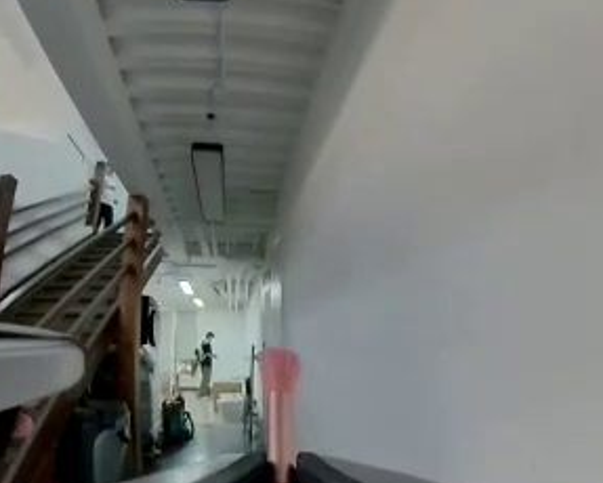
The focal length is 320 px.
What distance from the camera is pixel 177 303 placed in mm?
3978

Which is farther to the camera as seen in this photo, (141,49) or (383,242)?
(141,49)

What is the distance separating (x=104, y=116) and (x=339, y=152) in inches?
54.86

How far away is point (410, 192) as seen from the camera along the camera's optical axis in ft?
2.606

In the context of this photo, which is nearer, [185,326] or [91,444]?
[91,444]

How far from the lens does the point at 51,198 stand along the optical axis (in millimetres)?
3189

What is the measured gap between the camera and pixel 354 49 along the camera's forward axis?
1220 millimetres

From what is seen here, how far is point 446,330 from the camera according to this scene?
60.9 centimetres

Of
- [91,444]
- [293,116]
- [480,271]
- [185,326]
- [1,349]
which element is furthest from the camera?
[185,326]

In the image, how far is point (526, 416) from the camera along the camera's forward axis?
1.235 feet

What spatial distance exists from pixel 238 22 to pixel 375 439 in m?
1.862

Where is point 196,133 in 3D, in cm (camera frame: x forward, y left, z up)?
(224.2, 74.6, 80.0)

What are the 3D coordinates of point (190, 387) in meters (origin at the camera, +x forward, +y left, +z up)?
(3.677, 1.461, -1.863)

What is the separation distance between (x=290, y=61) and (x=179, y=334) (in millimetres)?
3449

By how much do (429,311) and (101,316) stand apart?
2.357m

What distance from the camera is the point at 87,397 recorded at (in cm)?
159.1

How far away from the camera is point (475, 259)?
0.549 meters
